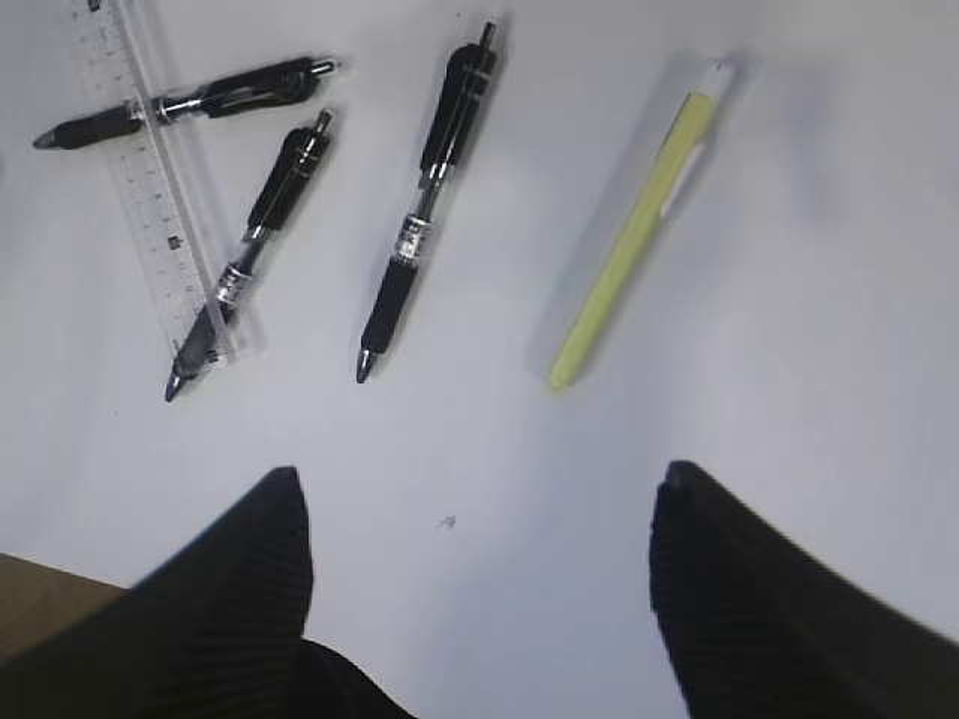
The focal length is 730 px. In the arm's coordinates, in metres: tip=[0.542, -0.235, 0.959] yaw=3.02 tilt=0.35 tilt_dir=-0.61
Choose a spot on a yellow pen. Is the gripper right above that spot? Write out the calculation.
Yellow pen: at (681, 150)
Spot straight below the gripper: (599, 293)
Offset right in the image ≈ 0.024 m
Offset up in the image ≈ 0.049 m
Image right, in the arm's axes = (cos(yaw), sin(yaw)) = (cos(3.02), sin(3.02)) = (-0.993, 0.121)
Image up, in the arm's axes = (-sin(yaw), cos(yaw)) = (-0.121, -0.993)
Move = offset right * image right + offset up * image up = 0.024 * (-0.993, 0.121) + 0.049 * (-0.121, -0.993) = (-0.030, -0.046) m
Goal = tip + move = (0.542, -0.235) + (-0.030, -0.046) = (0.512, -0.281) m
Distance to move = sqrt((-0.030)^2 + (-0.046)^2) = 0.055 m
Lined up (within 0.02 m)? 0.055 >= 0.02, so no
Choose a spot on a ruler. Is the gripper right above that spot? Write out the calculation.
Ruler: at (144, 173)
Spot straight below the gripper: (599, 293)
Offset right in the image ≈ -0.201 m
Offset up in the image ≈ 0.038 m
Image right, in the arm's axes = (cos(yaw), sin(yaw)) = (cos(3.02), sin(3.02)) = (-0.993, 0.121)
Image up, in the arm's axes = (-sin(yaw), cos(yaw)) = (-0.121, -0.993)
Move = offset right * image right + offset up * image up = -0.201 * (-0.993, 0.121) + 0.038 * (-0.121, -0.993) = (0.195, -0.062) m
Goal = tip + move = (0.542, -0.235) + (0.195, -0.062) = (0.737, -0.297) m
Distance to move = sqrt(0.195^2 + (-0.062)^2) = 0.205 m
Lined up (within 0.02 m)? 0.205 >= 0.02, so no
